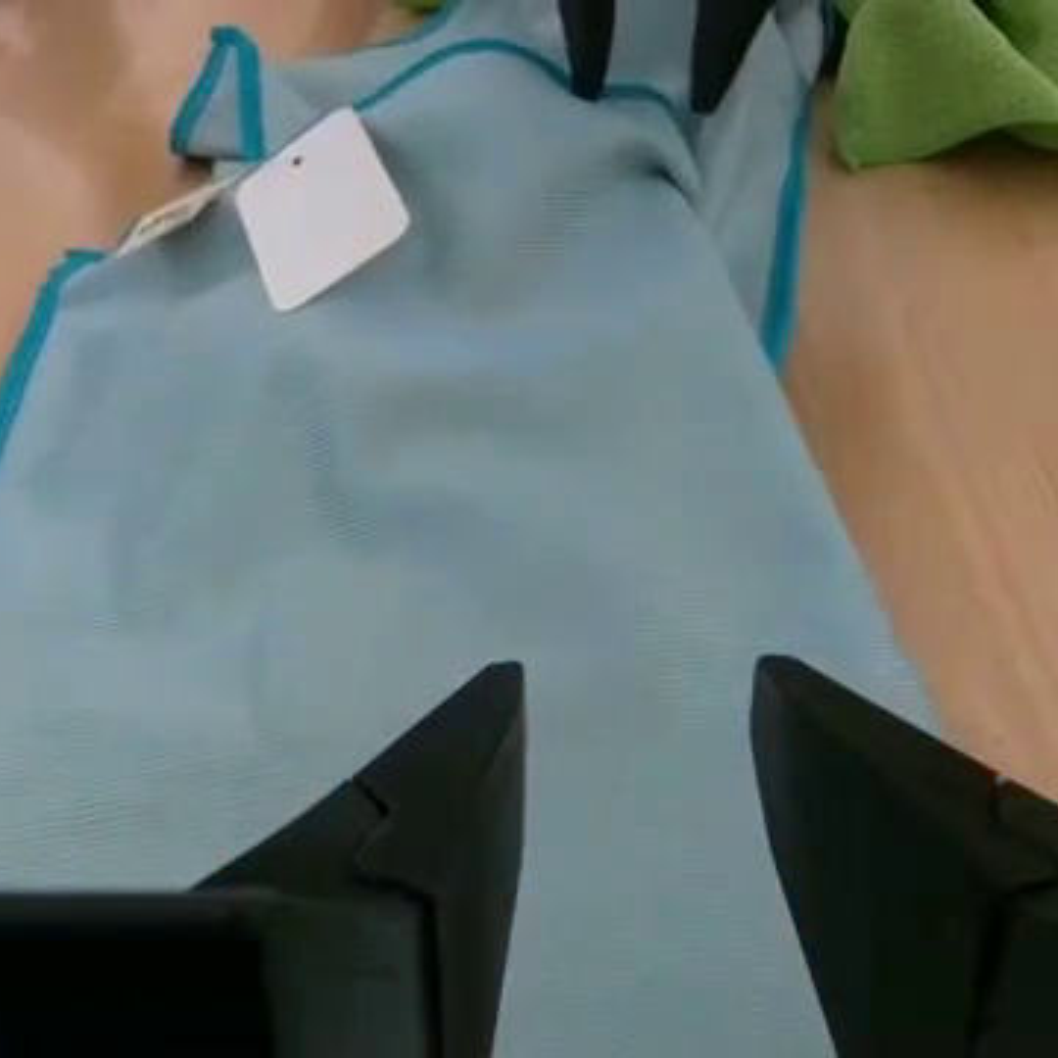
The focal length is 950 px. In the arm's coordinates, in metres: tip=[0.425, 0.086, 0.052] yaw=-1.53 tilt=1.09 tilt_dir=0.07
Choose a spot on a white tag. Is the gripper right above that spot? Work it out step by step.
White tag: at (321, 204)
Going straight down, the gripper lands at: (633, 893)
Offset right in the picture: about -0.062 m
Offset up in the picture: about 0.141 m
Picture right, in the arm's axes = (cos(yaw), sin(yaw)) = (cos(-1.53), sin(-1.53)) = (0.041, -0.999)
Picture up, in the arm's axes = (-sin(yaw), cos(yaw)) = (0.999, 0.041)
Move = offset right * picture right + offset up * picture up = -0.062 * (0.041, -0.999) + 0.141 * (0.999, 0.041) = (0.138, 0.068) m
Goal = tip + move = (0.425, 0.086) + (0.138, 0.068) = (0.563, 0.154) m
Length of the move = sqrt(0.138^2 + 0.068^2) = 0.154 m
Lined up (within 0.02 m)? 0.154 >= 0.02, so no
